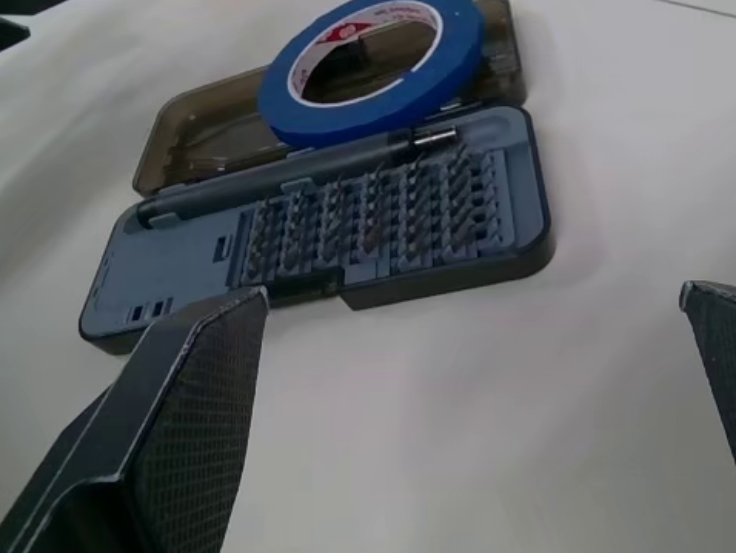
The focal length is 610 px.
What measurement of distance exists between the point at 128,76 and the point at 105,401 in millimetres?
420

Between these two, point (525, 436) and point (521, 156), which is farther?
point (521, 156)

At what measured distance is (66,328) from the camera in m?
0.291

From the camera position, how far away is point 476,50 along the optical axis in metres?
0.266

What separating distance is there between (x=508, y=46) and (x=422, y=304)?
0.138 m

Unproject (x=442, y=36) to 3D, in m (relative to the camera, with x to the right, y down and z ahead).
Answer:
(0.034, -0.110, 0.274)

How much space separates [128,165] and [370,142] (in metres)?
0.173

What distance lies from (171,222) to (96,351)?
0.067 meters

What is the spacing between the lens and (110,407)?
2.51 inches

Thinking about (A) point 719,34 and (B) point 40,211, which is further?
(B) point 40,211

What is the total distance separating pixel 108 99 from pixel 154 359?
1.322ft

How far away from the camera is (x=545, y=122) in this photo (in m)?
0.251

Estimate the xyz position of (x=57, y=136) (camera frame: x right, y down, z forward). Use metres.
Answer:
(-0.211, -0.095, 0.416)

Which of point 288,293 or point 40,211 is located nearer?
point 288,293

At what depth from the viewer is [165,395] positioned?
0.064 metres

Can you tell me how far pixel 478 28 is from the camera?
26.8 centimetres

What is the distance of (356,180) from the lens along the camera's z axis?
0.256 metres

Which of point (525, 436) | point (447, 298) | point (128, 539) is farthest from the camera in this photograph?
point (447, 298)

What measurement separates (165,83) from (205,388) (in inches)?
14.71

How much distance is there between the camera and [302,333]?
0.236 m

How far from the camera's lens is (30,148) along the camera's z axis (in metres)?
0.420

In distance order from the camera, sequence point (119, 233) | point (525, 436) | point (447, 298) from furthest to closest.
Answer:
point (119, 233)
point (447, 298)
point (525, 436)

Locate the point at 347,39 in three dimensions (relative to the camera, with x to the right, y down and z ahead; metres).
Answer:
(-0.011, -0.126, 0.321)
